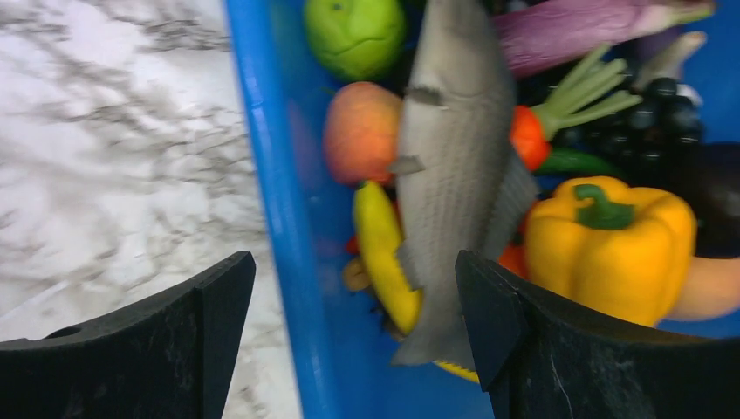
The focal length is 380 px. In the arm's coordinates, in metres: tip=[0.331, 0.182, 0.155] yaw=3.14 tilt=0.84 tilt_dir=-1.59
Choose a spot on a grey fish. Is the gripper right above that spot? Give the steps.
Grey fish: at (466, 185)
Going straight down, the gripper lands at: (356, 239)
Gap right in the picture ≈ 0.057 m
Gap up in the picture ≈ 0.030 m
Picture right, in the arm's axes = (cos(yaw), sin(yaw)) = (cos(3.14), sin(3.14)) = (-1.000, 0.002)
Picture up, in the arm's axes = (-sin(yaw), cos(yaw)) = (-0.002, -1.000)
Move = gap right × picture right + gap up × picture up = 0.057 × (-1.000, 0.002) + 0.030 × (-0.002, -1.000) = (-0.057, -0.030) m
Goal = tip + move = (0.331, 0.182) + (-0.057, -0.030) = (0.274, 0.152) m
Distance to move = √((-0.057)² + (-0.030)²) = 0.064 m
Lined up (within 0.02 m)? 0.064 ≥ 0.02, so no
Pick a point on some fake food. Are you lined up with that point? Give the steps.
Fake food: at (610, 235)
Going straight down, the gripper lands at: (356, 239)
Gap right in the picture ≈ 0.116 m
Gap up in the picture ≈ 0.006 m
Picture right, in the arm's axes = (cos(yaw), sin(yaw)) = (cos(3.14), sin(3.14)) = (-1.000, 0.002)
Picture up, in the arm's axes = (-sin(yaw), cos(yaw)) = (-0.002, -1.000)
Move = gap right × picture right + gap up × picture up = 0.116 × (-1.000, 0.002) + 0.006 × (-0.002, -1.000) = (-0.116, -0.006) m
Goal = tip + move = (0.331, 0.182) + (-0.116, -0.006) = (0.215, 0.176) m
Distance to move = √((-0.116)² + (-0.006)²) = 0.116 m
Lined up (within 0.02 m)? 0.116 ≥ 0.02, so no
